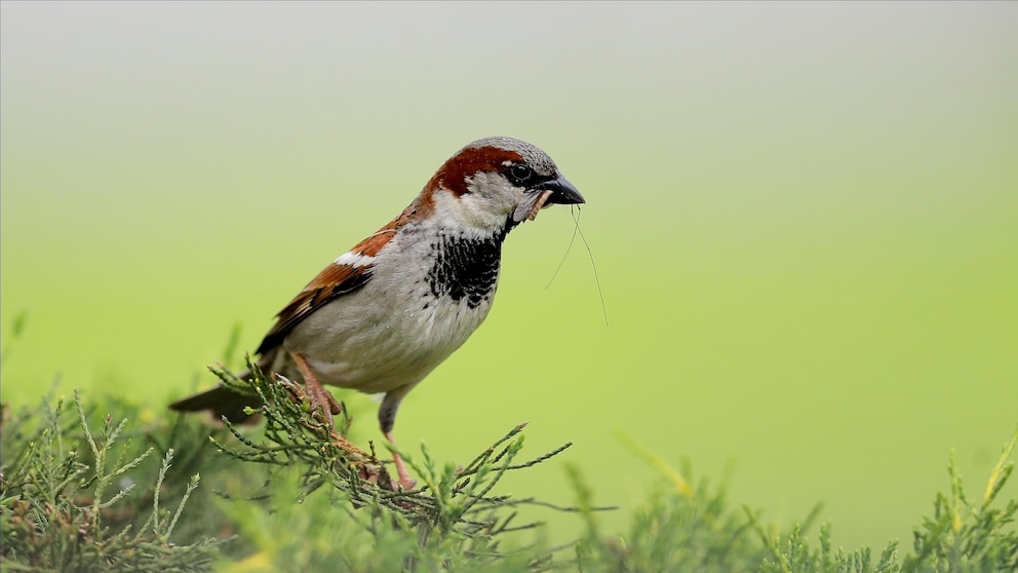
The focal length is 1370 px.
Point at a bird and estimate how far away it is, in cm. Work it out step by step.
Pixel: (406, 288)
Endpoints: (231, 420), (548, 158)
Apparent span = √((548 - 231)² + (420 - 158)²) = 411 px
Real span ≈ 12.4 cm
Distance from the camera = focal length · real span / apparent span = 1370 · 12.4 / 411 = 41.3 cm
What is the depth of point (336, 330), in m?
0.425
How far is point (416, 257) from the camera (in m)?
0.412
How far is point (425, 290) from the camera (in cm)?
40.7
